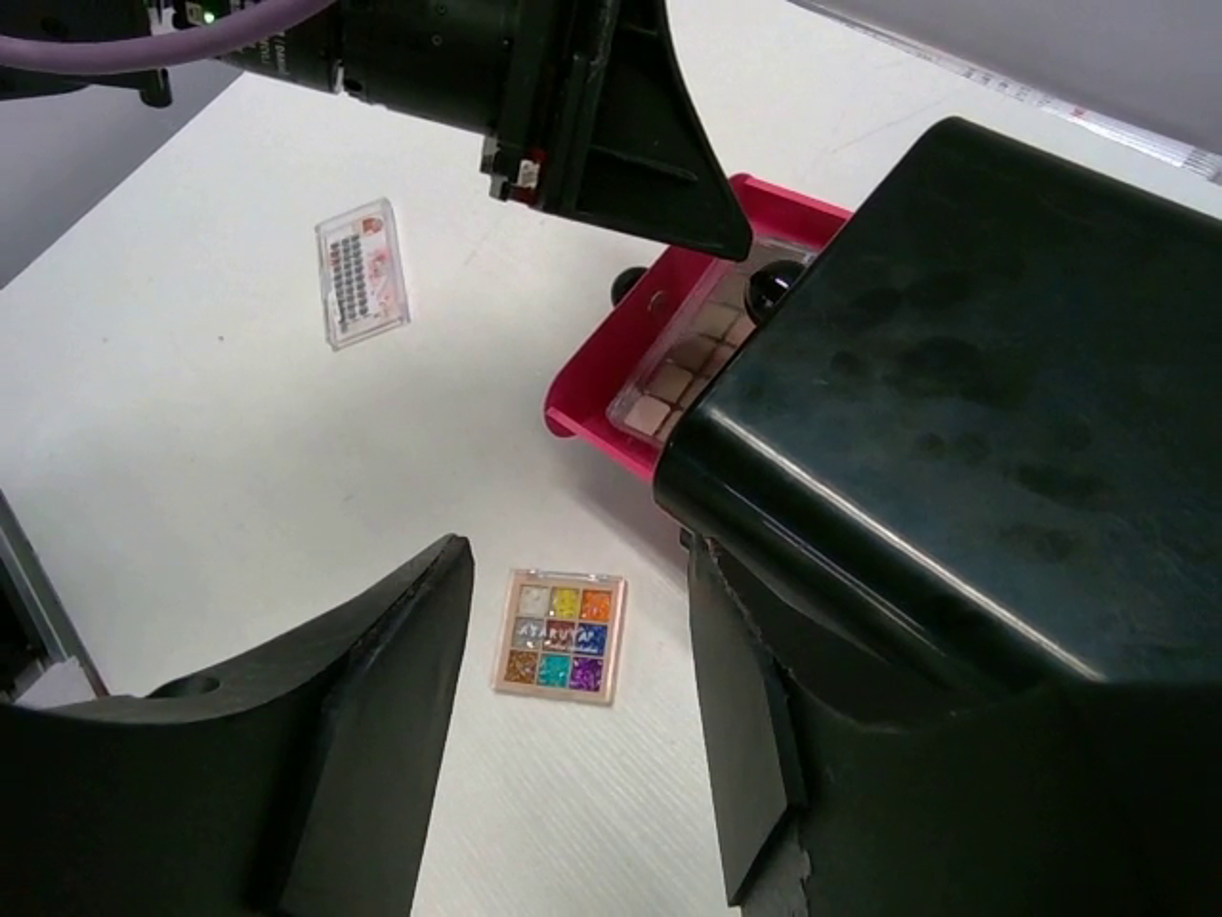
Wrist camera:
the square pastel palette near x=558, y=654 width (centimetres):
7
